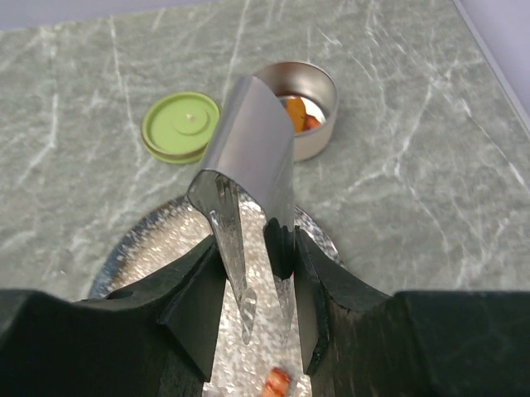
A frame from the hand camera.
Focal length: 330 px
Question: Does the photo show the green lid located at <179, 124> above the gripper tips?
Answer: Yes.

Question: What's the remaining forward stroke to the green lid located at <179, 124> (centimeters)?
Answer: 27.1 cm or so.

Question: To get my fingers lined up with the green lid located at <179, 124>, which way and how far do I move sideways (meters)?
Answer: From here, 0.120 m to the left.

